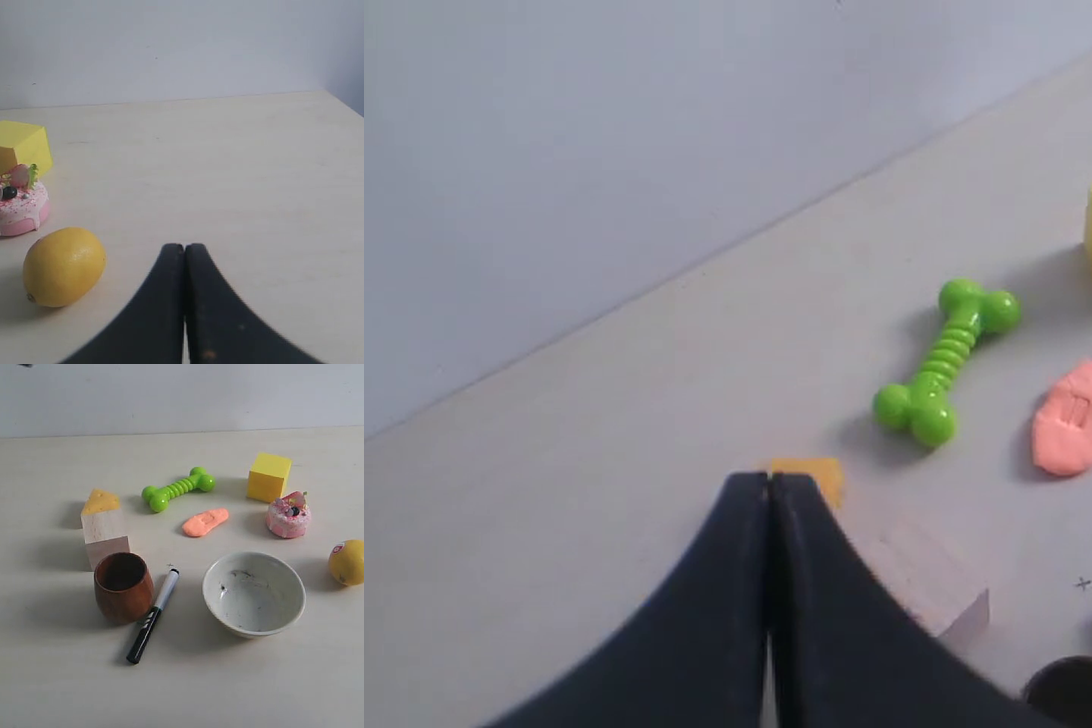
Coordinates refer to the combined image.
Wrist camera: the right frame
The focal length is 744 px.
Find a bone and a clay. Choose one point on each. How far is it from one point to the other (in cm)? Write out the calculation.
Bone: pixel (947, 361), depth: about 51.5 cm
Clay: pixel (1073, 418), depth: about 48.4 cm
Gap in the image plane: about 8.1 cm
Depth gap = 51.5 - 48.4 = 3.1 cm
Distance = sqrt(gap in the image plane^2 + depth gap^2) = sqrt(8.1^2 + 3.1^2) = 8.7 cm
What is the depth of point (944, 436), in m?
0.488
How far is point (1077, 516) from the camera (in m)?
0.458
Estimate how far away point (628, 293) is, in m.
0.658
